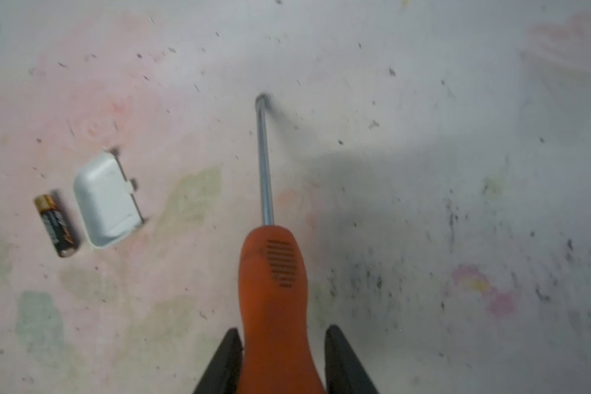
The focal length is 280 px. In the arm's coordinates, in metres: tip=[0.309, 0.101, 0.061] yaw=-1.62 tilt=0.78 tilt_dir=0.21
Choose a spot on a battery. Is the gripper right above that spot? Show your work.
Battery: pixel (56, 226)
Where the gripper would land: (276, 342)
Offset right in the picture ~ -0.154 m
Offset up in the picture ~ 0.048 m
Picture right, in the arm's axes = (cos(yaw), sin(yaw)) = (cos(-1.62), sin(-1.62)) = (-0.049, -0.999)
Picture up, in the arm's axes = (-sin(yaw), cos(yaw)) = (0.999, -0.049)
Move = offset right * picture right + offset up * picture up = -0.154 * (-0.049, -0.999) + 0.048 * (0.999, -0.049) = (0.055, 0.151) m
Goal = tip + move = (0.309, 0.101) + (0.055, 0.151) = (0.364, 0.252) m
Length of the move = sqrt(0.055**2 + 0.151**2) = 0.161 m
Lined up (within 0.02 m)? 0.161 >= 0.02, so no
